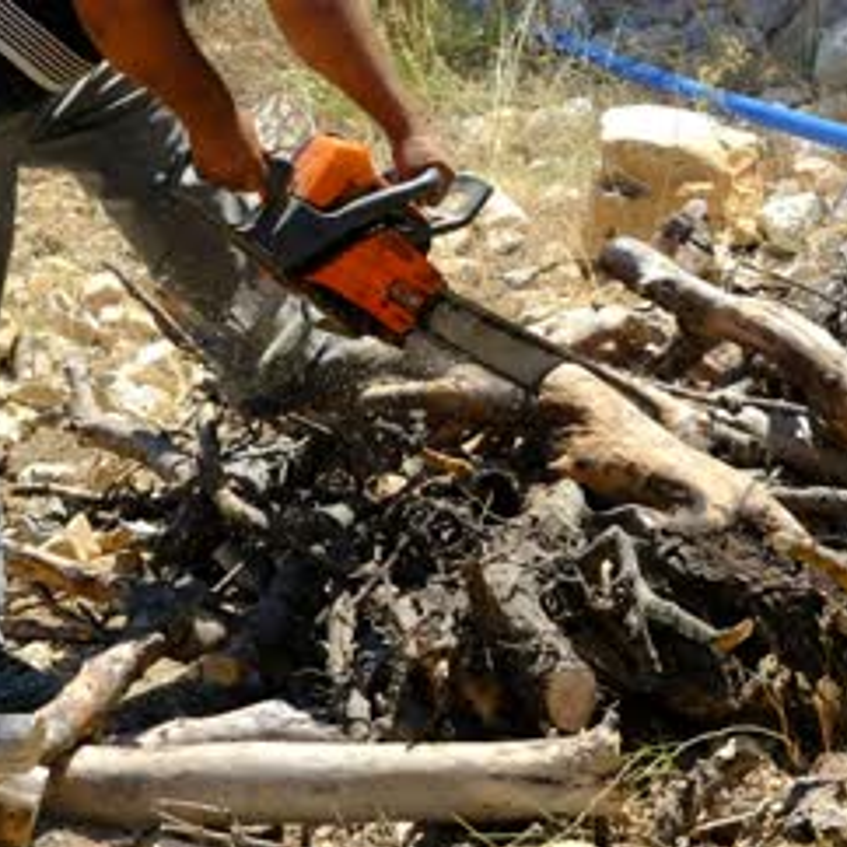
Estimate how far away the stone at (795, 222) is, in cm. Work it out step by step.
Endpoints: (760, 214), (823, 214)
Physical size ≈ 15.4 cm
Apparent size = 823 - 760 = 63 px
Focal length ≈ 2260 px
Depth = focal length · physical size / apparent size = 2260 · 15.4 / 63 = 552.4 cm
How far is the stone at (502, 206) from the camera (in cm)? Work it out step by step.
Endpoints: (475, 221), (530, 221)
Physical size ≈ 14.1 cm
Apparent size = 530 - 475 = 55 px
Depth = focal length · physical size / apparent size = 2260 · 14.1 / 55 = 579.4 cm
